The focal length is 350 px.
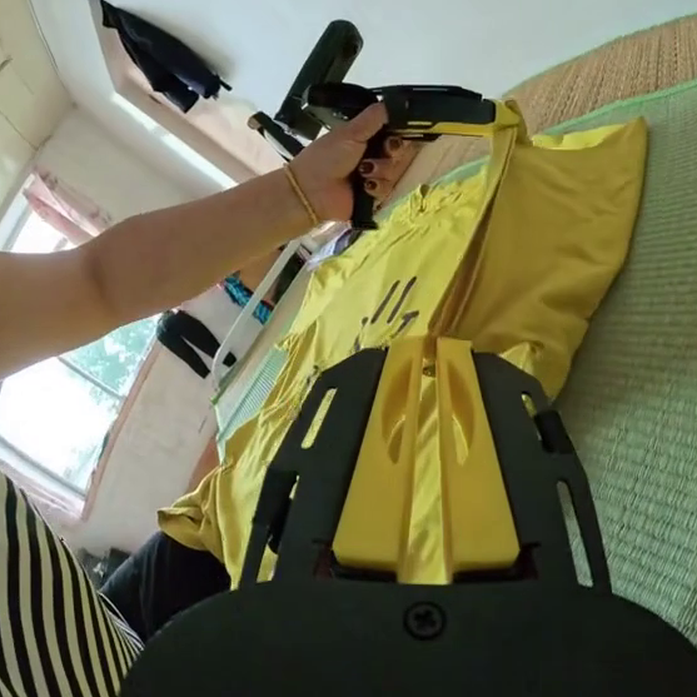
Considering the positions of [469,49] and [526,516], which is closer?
[526,516]

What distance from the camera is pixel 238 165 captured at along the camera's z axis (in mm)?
2256

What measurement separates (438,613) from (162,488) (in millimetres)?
4169

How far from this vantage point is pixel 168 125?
6.806 feet

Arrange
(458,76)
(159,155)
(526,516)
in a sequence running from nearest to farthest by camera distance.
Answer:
(526,516)
(458,76)
(159,155)

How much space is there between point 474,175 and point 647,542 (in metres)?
0.550

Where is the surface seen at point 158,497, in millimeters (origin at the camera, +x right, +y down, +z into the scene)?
(-2112, 1546, 3375)

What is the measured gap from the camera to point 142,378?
329.6 centimetres

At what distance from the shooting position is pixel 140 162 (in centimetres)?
300.3

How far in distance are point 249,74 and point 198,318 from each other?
8.446ft

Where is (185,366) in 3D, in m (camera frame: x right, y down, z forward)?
(-1.629, 0.166, 3.368)

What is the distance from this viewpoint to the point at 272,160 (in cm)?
188.7

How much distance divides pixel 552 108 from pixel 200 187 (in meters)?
3.200

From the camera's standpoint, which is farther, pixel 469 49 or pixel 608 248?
pixel 469 49

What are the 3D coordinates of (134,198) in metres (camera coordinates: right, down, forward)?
(-2.190, -1.442, 3.047)

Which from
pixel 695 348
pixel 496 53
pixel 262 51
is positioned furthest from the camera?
pixel 262 51

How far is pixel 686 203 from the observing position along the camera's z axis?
0.532 ft

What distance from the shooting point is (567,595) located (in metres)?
0.040

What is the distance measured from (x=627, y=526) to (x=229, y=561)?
47.9cm

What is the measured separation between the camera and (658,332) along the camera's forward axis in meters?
0.154

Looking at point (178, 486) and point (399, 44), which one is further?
point (178, 486)

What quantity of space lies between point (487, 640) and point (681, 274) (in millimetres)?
239

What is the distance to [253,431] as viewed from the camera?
66.4 centimetres
